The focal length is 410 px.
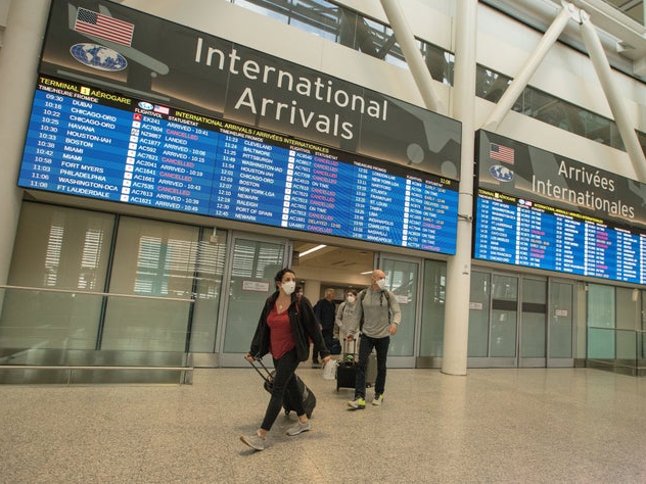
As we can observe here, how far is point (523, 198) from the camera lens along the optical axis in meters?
8.62

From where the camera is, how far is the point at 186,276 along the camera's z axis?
6754mm

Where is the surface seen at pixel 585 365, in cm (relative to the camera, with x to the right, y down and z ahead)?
(666, 313, 1025)

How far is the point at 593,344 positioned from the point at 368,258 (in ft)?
26.6

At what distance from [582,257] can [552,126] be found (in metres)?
3.51

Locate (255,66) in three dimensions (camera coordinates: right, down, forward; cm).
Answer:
(-107, -278, 651)

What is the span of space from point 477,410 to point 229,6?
7345mm

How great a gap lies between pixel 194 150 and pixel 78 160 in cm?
147

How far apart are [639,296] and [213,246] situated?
11.9 metres

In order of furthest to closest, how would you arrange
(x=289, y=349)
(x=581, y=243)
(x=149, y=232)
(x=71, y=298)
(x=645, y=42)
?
(x=645, y=42), (x=581, y=243), (x=149, y=232), (x=71, y=298), (x=289, y=349)

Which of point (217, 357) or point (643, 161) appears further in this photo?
point (643, 161)

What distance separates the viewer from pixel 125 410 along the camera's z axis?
3906 millimetres

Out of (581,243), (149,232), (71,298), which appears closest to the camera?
(71,298)

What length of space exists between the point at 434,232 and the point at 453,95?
3.03 meters

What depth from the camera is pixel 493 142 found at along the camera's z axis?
8.41 m

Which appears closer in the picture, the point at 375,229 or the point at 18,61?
the point at 18,61

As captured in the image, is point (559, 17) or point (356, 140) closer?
point (356, 140)

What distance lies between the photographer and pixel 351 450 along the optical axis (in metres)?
3.18

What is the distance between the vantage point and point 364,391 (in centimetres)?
459

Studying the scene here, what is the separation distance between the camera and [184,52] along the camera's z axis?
239 inches

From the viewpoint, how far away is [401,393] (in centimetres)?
554

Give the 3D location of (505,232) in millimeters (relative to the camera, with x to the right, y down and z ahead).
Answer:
(3738, -198, 8300)

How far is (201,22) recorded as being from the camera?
685cm
